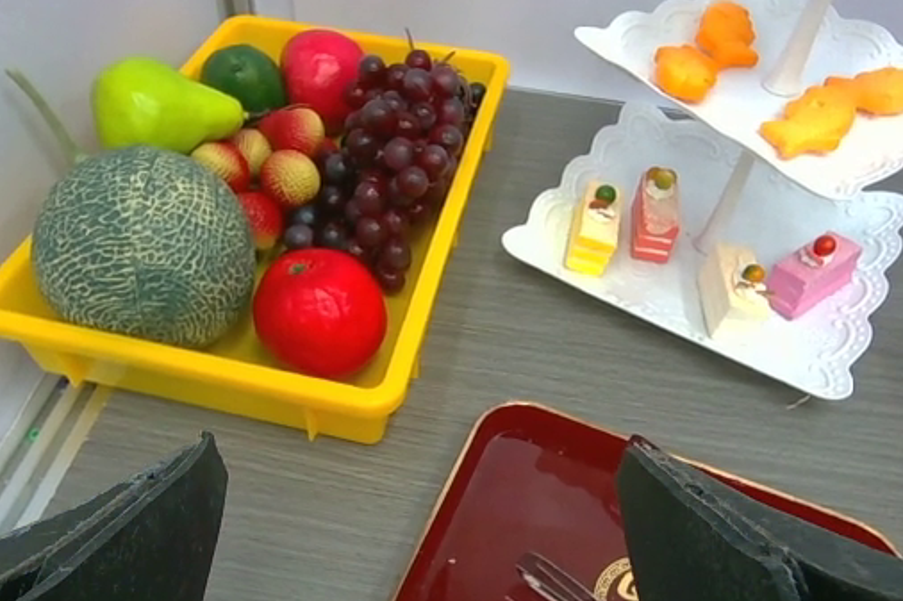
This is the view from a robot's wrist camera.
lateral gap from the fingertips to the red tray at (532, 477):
Right: 2 in.
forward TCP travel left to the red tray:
5 in.
